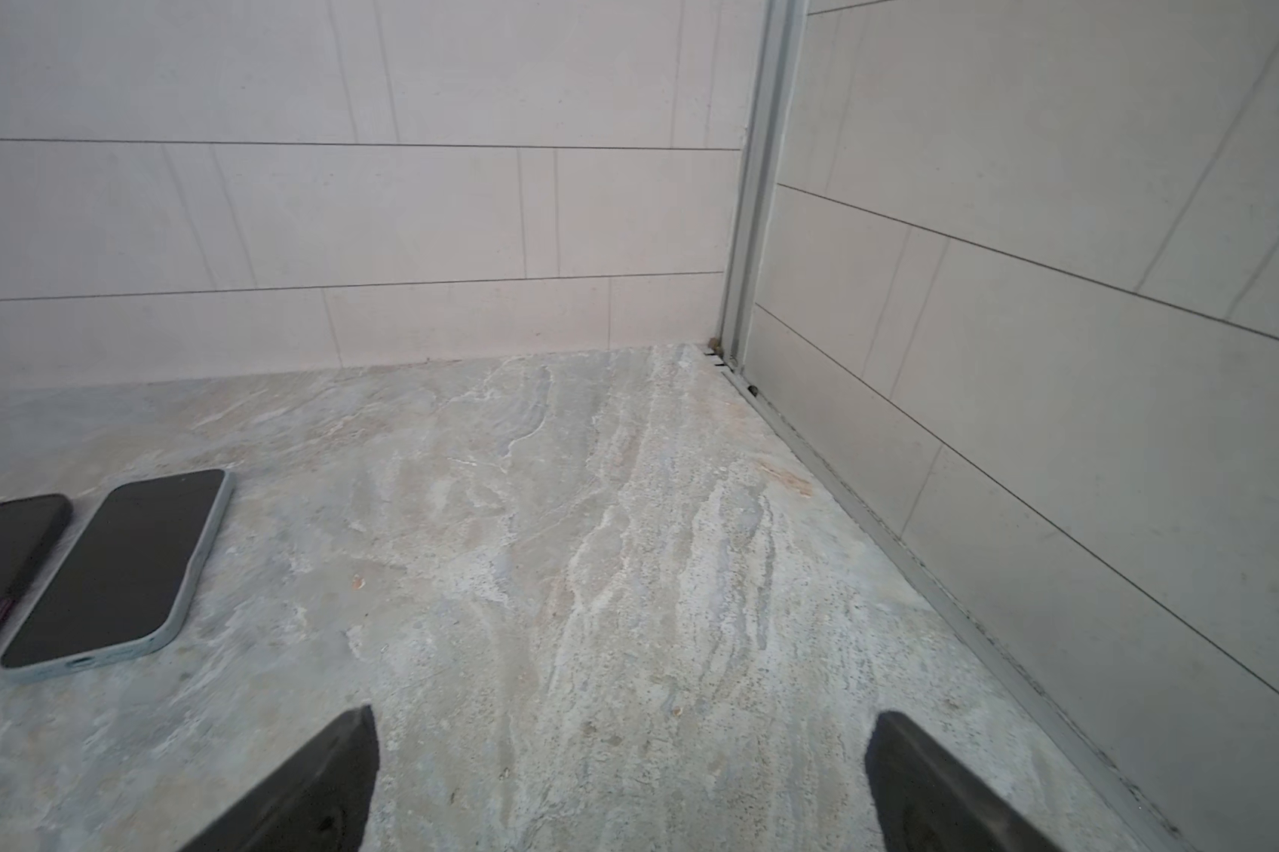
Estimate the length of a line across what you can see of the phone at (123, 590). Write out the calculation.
True size ≈ 14.5 cm
Edges: (71, 671), (202, 470)
Apparent size = √((202 − 71)² + (671 − 470)²) = 240 px
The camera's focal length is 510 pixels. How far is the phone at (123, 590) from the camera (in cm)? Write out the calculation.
Distance from the camera = focal length × true size / apparent size = 510 × 14.5 / 240 = 30.8 cm
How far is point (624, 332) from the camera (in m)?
0.629
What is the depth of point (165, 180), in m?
0.457
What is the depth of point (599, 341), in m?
0.629
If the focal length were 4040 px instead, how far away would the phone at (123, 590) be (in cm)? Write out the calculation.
Distance from the camera = focal length × true size / apparent size = 4040 × 14.5 / 240 = 244.1 cm
